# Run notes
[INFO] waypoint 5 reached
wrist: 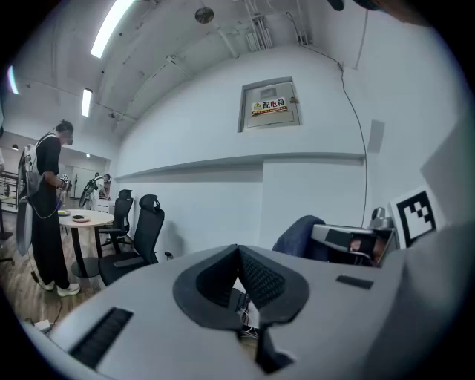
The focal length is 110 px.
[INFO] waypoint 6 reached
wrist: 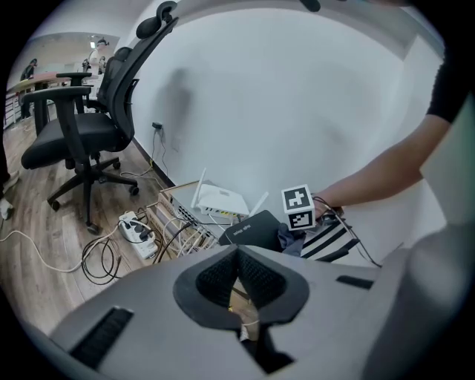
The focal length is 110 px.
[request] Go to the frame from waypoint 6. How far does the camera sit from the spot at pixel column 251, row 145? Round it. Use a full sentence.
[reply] Along the camera's viewing axis, the spot at pixel column 251, row 145 is 17 inches out.
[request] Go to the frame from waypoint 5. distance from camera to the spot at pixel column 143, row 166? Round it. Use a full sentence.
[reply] Measured from the camera, the spot at pixel column 143, row 166 is 57 inches away.
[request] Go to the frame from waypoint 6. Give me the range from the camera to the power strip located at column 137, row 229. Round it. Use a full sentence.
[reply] In camera coordinates, the power strip located at column 137, row 229 has a depth of 14 inches.
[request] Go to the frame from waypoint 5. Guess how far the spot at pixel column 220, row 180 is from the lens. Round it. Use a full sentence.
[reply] The camera is separated from the spot at pixel column 220, row 180 by 39 inches.
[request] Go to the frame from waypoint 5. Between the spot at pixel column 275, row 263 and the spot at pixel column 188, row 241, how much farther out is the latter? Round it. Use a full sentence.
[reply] The front-to-back separation from the spot at pixel column 275, row 263 back to the spot at pixel column 188, row 241 is 40 inches.
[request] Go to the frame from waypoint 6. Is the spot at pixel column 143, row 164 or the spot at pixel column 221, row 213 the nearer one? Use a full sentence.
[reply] The spot at pixel column 143, row 164 and the spot at pixel column 221, row 213 differ in depth, and the closer of them is the spot at pixel column 221, row 213.
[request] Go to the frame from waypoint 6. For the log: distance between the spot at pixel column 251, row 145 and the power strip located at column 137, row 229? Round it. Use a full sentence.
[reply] A straight line from the spot at pixel column 251, row 145 to the power strip located at column 137, row 229 would be 24 inches long.
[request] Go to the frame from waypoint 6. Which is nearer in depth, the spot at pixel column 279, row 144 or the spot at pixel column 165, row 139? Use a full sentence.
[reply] For the spot at pixel column 279, row 144 versus the spot at pixel column 165, row 139, closer to the camera is the spot at pixel column 279, row 144.
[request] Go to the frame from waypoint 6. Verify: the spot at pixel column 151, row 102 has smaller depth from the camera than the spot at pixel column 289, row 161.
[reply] nope
